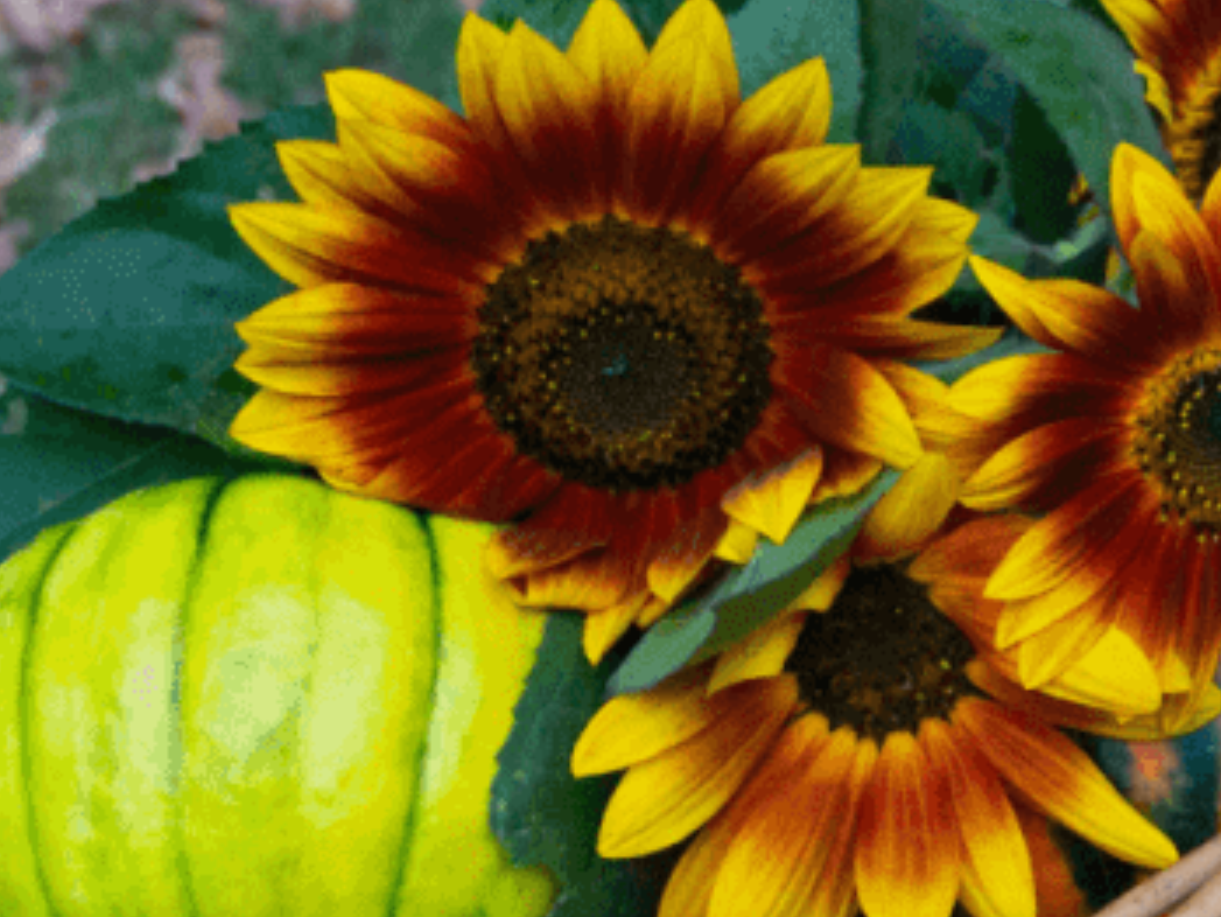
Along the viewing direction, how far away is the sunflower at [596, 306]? Approximately 619 millimetres
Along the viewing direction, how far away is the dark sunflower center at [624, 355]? Approximately 618 millimetres
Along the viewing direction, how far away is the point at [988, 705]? Approximately 626 millimetres
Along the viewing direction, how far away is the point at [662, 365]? Approximately 618 millimetres
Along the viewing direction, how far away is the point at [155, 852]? Approximately 596 millimetres
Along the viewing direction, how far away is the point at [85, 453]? Approximately 676 millimetres
